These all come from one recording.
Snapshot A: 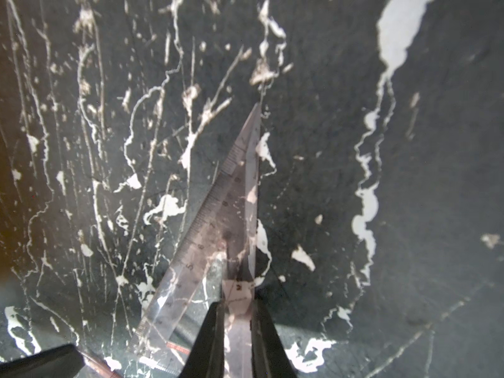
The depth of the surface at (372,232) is 8 cm.
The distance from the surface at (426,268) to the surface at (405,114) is 5 cm.
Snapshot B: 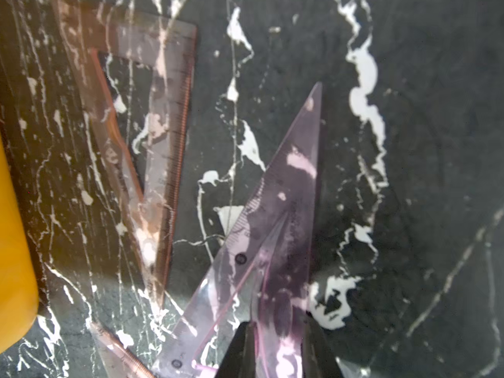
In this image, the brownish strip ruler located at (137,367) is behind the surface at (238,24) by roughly 6 cm.
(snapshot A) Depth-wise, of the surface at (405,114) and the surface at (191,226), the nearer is the surface at (405,114).
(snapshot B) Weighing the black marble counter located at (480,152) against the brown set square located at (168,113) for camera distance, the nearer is the black marble counter.
